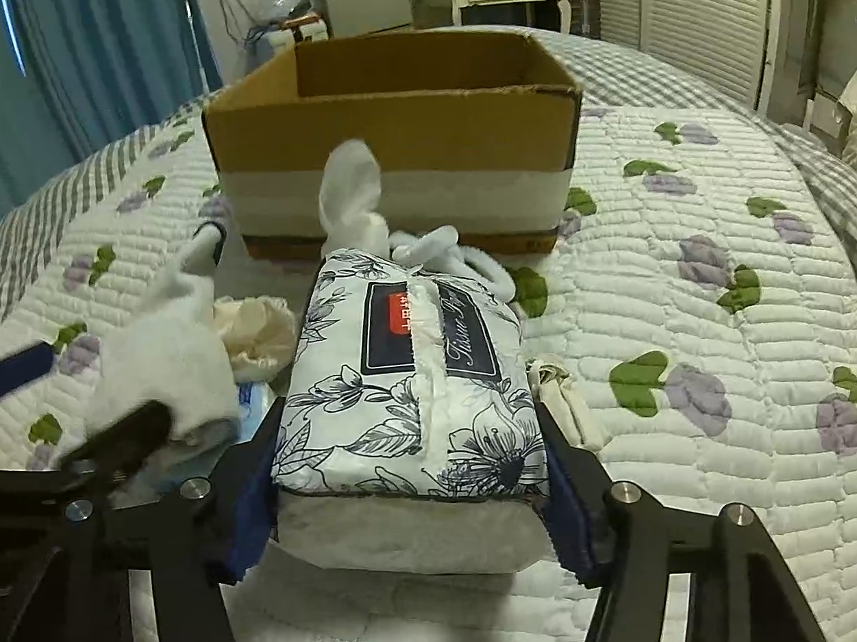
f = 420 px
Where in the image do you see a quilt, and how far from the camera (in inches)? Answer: (718, 384), 7 inches
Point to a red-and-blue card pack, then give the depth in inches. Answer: Red-and-blue card pack not found
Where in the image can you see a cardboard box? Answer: (396, 137)
